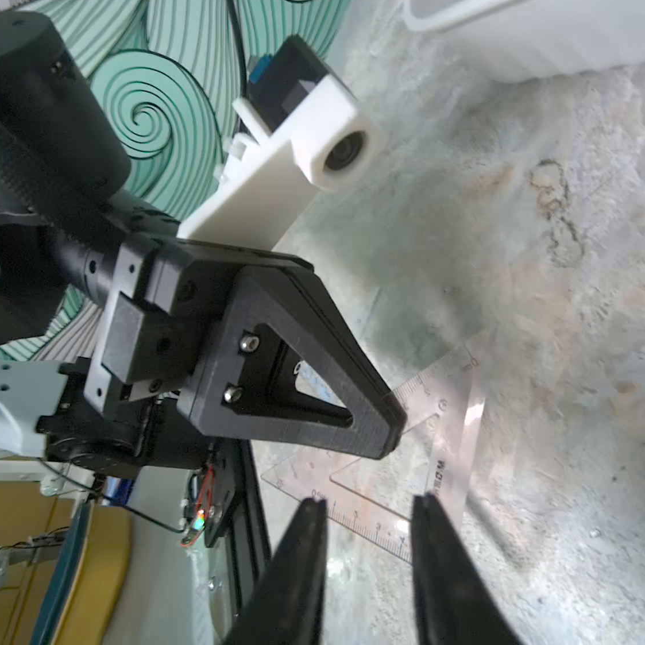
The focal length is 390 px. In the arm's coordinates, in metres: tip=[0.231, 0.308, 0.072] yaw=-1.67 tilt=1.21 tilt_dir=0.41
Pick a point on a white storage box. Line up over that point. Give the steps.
White storage box: at (541, 16)
Where the gripper would land: (530, 518)
Offset right in the image ≈ 0.061 m
Offset up in the image ≈ 0.152 m
Image right, in the arm's axes = (cos(yaw), sin(yaw)) = (cos(-1.67), sin(-1.67)) = (-0.099, -0.995)
Image up, in the arm's axes = (-sin(yaw), cos(yaw)) = (0.995, -0.099)
Move = offset right × image right + offset up × image up = 0.061 × (-0.099, -0.995) + 0.152 × (0.995, -0.099) = (0.145, -0.076) m
Target = tip + move = (0.231, 0.308) + (0.145, -0.076) = (0.376, 0.232) m
Length of the move = √(0.145² + (-0.076)²) = 0.164 m
Lined up before the move (within 0.02 m)? 0.164 ≥ 0.02, so no
